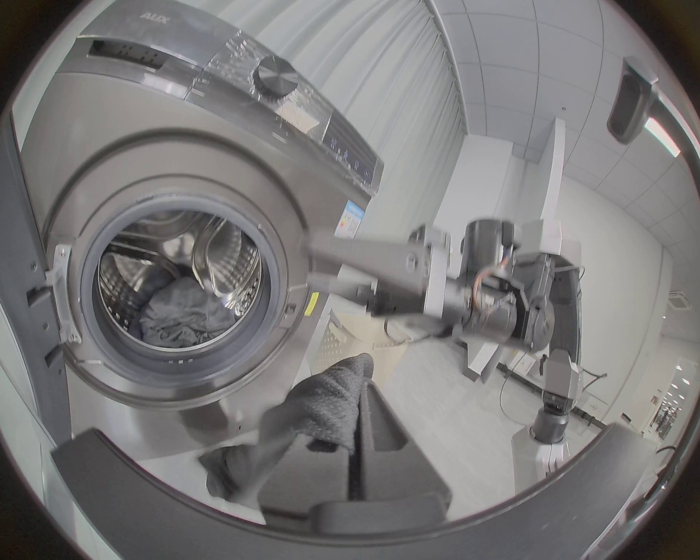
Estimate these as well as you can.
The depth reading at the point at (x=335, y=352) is 73.0 centimetres.
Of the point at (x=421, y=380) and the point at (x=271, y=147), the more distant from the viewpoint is the point at (x=421, y=380).
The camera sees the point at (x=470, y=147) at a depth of 210.9 centimetres.
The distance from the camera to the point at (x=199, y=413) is 28.5 centimetres.
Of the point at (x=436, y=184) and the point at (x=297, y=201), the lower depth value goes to the point at (x=297, y=201).
